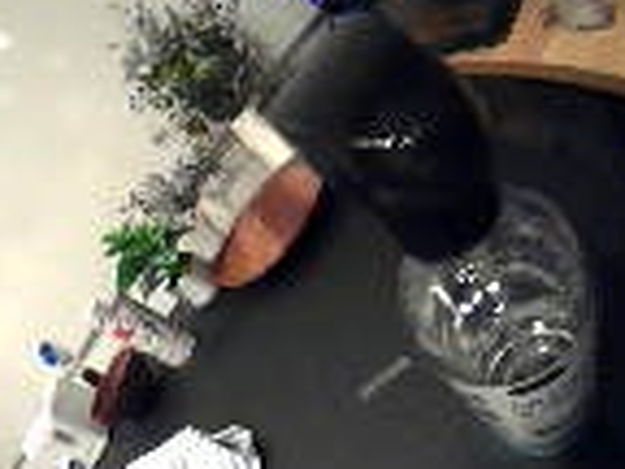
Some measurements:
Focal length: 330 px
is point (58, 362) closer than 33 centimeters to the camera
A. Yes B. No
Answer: B
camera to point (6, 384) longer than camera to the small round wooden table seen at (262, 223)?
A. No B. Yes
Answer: B
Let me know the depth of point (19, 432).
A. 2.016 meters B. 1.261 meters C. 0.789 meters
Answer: C
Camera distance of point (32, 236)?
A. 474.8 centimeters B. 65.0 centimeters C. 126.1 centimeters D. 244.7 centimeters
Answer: B
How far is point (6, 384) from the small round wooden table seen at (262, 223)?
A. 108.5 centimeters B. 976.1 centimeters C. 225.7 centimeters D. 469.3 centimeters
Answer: A
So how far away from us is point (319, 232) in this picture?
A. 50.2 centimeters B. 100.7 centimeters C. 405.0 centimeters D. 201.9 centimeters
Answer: A
